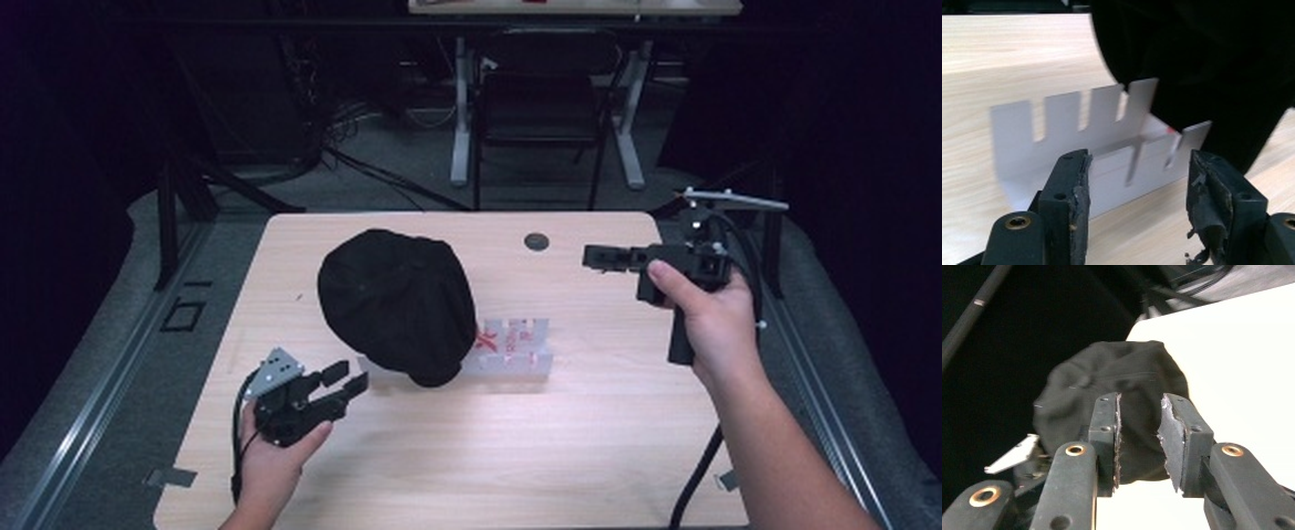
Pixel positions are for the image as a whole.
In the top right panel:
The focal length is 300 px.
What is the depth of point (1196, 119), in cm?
24.1
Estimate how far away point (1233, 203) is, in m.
0.077
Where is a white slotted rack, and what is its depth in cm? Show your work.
Pixel: (1063, 142)
Endpoints: (994, 169), (1208, 133)
Size in the image = sqrt((1208 - 994)^2 + (169 - 133)^2) = 217 px
Actual size: about 16.4 cm
Distance = focal length * actual size / size in the image = 300 * 16.4 / 217 = 22.7 cm
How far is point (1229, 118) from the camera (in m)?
0.214
